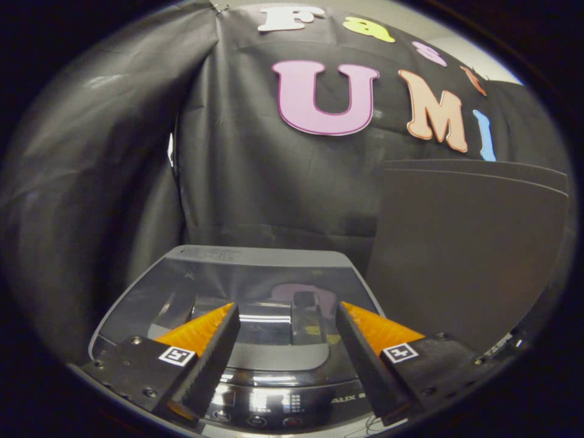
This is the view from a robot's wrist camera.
[request] What's the camera depth reading for point (244, 250)? Report lengths in centimetres.
[reply] 36.9 cm
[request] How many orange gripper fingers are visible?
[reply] Two
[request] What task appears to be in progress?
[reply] The gripper appears to be approaching a dark appliance with a transparent lid.
[request] How far does the washer lid at pixel (262, 286) lie from the point of view of this shot? Report lengths in centimetres.
[reply] 28.1 cm
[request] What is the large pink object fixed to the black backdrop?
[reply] A letter U
[request] From point (348, 205), how far is the washer lid at pixel (262, 286)? Report lengths in centimetres.
[reply] 36.4 cm
